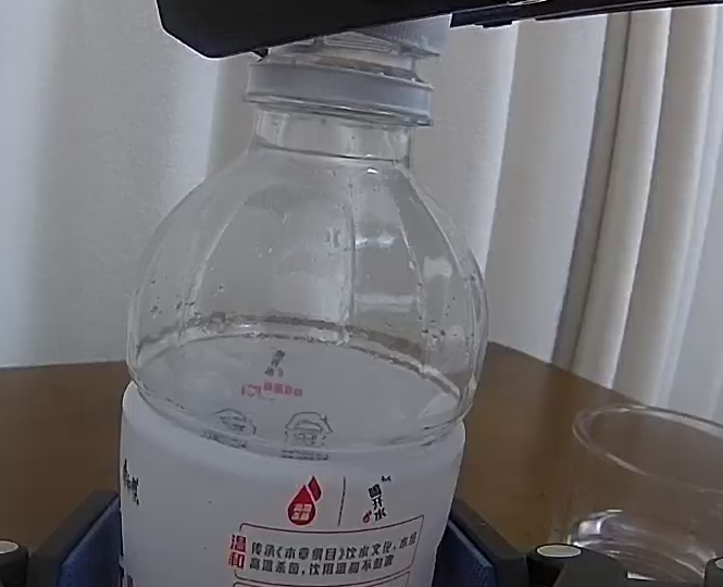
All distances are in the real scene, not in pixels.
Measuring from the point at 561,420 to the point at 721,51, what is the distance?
0.537 m

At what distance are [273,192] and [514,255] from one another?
0.660 meters

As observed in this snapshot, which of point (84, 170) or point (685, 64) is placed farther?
point (685, 64)

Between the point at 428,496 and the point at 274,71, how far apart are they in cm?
6.8

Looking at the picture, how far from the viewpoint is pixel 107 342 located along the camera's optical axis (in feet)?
1.742

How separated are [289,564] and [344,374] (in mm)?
28

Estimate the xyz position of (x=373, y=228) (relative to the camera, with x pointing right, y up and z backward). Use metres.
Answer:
(0.002, 0.010, -0.120)

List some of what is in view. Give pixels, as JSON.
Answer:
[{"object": "water bottle", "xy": [294, 477]}]

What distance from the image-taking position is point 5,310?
477 mm

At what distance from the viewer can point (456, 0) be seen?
99mm

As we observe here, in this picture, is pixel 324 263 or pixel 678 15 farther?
pixel 678 15

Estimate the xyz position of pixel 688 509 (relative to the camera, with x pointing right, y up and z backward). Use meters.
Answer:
(0.094, -0.059, -0.213)

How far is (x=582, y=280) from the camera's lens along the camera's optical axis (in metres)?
0.794

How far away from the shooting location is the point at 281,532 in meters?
0.111

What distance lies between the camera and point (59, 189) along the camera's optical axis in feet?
1.593

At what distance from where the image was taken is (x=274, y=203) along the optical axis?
0.386ft

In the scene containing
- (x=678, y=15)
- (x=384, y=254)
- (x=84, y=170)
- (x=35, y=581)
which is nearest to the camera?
(x=35, y=581)

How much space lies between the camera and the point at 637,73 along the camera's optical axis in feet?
2.415
